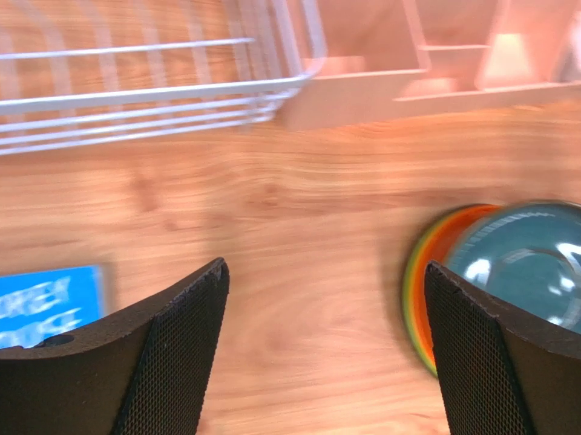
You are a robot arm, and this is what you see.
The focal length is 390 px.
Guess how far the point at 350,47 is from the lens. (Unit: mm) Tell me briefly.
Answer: Along the camera's viewing axis, the point at 350,47 is 322 millimeters out.
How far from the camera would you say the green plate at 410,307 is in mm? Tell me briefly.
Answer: The distance between the lens and the green plate at 410,307 is 292 millimeters.
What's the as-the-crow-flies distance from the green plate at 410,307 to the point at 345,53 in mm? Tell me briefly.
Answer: The distance of the green plate at 410,307 from the point at 345,53 is about 215 millimeters.
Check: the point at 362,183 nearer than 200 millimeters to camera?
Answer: no
